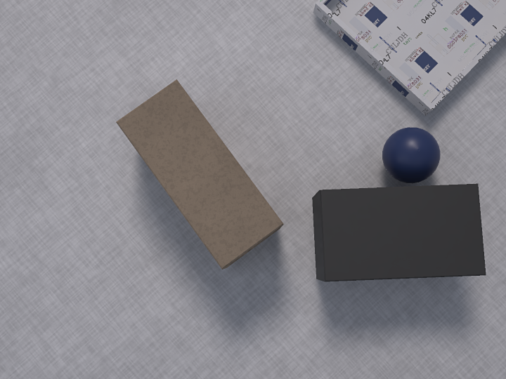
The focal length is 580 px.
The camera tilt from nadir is 7°.
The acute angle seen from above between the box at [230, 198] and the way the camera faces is 36°.
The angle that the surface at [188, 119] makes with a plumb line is 90°.
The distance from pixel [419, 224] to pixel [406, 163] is 4.5 centimeters.
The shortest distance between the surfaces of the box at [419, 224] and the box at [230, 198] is 2.5 centimeters.
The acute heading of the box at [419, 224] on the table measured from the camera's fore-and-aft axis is 88°.
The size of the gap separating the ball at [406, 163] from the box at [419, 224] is 0.6 centimeters.
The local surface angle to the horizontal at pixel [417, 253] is 0°.
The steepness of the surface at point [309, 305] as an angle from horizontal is 0°.
